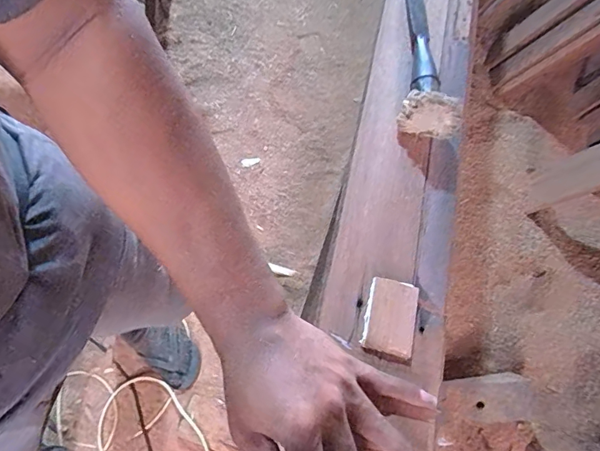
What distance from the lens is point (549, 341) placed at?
0.946 meters

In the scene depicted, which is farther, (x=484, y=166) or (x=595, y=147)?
(x=484, y=166)

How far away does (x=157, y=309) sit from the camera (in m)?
0.674

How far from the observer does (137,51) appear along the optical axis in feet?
0.872

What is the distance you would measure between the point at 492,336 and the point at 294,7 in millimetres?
1235

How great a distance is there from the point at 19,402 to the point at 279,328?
253 millimetres

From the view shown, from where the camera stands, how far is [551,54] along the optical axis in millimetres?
1061

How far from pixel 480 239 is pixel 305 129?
2.090 ft

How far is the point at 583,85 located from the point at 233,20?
1.067 metres

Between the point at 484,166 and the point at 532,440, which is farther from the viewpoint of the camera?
the point at 484,166

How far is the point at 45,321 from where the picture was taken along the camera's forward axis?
0.379 metres

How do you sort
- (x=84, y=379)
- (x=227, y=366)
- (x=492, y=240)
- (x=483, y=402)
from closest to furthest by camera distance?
(x=227, y=366) → (x=483, y=402) → (x=492, y=240) → (x=84, y=379)

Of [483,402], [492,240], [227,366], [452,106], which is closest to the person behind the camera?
[227,366]

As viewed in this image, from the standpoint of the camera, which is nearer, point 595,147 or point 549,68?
point 595,147

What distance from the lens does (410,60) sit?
0.492m

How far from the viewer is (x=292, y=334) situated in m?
0.337

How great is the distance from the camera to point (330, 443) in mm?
309

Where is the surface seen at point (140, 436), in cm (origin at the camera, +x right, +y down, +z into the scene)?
(-39.0, 51.7, 110.2)

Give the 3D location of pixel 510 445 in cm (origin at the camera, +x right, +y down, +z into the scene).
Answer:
(40.8, 42.6, 86.9)

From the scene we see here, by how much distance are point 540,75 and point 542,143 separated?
0.169 metres

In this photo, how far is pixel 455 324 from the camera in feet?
3.143

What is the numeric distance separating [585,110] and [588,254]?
13.35 inches

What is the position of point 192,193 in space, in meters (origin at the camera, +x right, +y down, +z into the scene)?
(-0.073, -0.022, 0.308)
